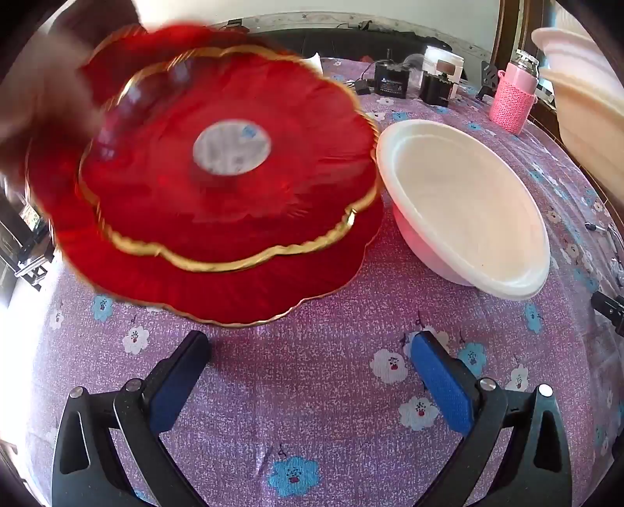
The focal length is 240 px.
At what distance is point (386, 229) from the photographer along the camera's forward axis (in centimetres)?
15.3

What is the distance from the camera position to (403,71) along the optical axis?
27.9 cm

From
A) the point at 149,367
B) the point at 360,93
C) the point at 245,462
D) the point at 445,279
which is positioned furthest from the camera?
the point at 360,93

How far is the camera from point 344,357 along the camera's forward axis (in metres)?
0.109

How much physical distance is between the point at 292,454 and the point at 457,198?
184 millimetres

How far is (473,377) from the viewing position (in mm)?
64

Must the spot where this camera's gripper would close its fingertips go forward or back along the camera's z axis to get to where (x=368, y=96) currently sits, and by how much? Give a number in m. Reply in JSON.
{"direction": "forward", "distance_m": 0.176}

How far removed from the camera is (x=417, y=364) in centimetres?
9.9

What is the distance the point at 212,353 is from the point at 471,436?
0.377 ft

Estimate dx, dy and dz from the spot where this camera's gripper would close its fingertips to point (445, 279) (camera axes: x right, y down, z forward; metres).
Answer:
(0.084, -0.024, 0.001)

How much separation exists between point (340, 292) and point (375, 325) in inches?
1.02

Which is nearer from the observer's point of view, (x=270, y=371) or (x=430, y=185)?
(x=270, y=371)

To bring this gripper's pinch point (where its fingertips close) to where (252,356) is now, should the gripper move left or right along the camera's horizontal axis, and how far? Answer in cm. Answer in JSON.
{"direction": "left", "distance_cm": 2.8}

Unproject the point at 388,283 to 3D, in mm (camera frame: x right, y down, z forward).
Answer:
(44, 12, 131)

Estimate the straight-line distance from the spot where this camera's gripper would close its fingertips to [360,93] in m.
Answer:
0.369

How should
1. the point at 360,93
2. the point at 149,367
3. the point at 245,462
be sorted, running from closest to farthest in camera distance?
the point at 245,462 → the point at 149,367 → the point at 360,93

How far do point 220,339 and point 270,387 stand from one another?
0.117 ft

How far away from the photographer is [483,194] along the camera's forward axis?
13.7cm

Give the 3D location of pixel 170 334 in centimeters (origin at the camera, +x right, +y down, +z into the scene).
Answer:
(-7.8, 4.0, 11.3)

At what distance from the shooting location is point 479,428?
4.1cm

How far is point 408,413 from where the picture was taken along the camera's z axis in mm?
91

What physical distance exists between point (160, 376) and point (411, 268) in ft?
0.461

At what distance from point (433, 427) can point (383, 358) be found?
0.047m

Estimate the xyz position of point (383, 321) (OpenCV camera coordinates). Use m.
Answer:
(0.038, 0.031, 0.119)

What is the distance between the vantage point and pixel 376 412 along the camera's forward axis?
93 mm

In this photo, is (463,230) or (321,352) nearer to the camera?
(321,352)

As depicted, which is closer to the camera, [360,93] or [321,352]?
[321,352]
